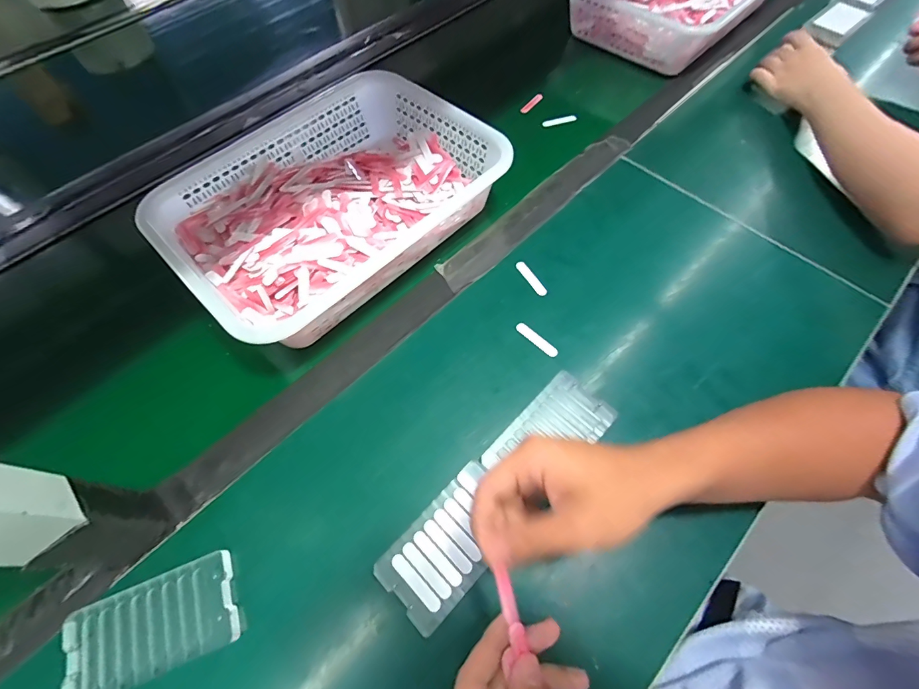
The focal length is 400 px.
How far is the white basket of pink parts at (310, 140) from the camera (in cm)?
47.2
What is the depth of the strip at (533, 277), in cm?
46.0
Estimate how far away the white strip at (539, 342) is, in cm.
42.2
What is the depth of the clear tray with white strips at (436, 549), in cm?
33.2
